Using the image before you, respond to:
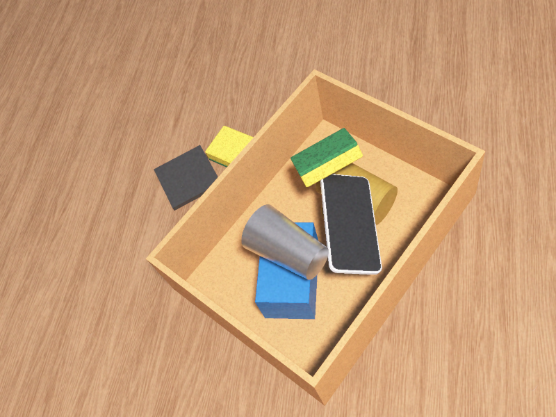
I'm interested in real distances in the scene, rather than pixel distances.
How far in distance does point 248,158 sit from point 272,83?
0.846ft

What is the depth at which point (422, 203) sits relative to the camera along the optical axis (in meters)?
0.93

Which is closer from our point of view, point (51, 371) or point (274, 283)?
point (274, 283)

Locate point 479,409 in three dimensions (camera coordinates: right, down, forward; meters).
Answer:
(0.265, 0.264, 0.776)

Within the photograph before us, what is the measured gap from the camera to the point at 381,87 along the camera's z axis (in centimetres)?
105.7

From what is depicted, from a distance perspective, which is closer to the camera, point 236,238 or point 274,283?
point 274,283

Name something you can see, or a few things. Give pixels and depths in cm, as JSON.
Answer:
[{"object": "sponge", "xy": [326, 157], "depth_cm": 84.1}, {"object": "cup", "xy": [283, 242], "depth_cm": 78.0}, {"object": "phone", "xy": [350, 225], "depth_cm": 82.9}, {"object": "tile", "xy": [186, 177], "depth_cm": 102.6}]

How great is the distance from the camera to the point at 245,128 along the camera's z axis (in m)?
1.07

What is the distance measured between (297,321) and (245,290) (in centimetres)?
9.6

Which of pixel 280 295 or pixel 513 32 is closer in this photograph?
pixel 280 295

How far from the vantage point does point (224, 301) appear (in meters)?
0.91

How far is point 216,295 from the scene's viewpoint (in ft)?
3.01

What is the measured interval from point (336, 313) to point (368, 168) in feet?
0.84

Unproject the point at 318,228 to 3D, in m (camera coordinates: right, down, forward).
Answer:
(0.065, 0.032, 0.941)

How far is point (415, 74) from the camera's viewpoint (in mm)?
1057

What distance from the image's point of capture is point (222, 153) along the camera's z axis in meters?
1.01

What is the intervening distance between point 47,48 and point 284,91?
0.55 m

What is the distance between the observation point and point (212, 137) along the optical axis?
107.0cm
